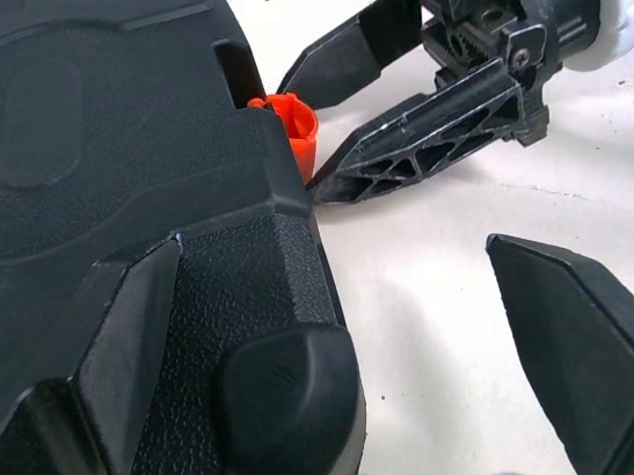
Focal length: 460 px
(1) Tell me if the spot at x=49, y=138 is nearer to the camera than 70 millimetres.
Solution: Nope.
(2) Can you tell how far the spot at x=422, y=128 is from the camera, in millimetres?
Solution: ~138 millimetres.
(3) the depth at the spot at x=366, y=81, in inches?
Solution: ~7.5 inches.
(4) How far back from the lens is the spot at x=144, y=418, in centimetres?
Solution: ~8.0 centimetres.
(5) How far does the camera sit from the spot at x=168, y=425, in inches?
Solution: ~3.4 inches.
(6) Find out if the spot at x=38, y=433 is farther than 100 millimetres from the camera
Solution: Nope.
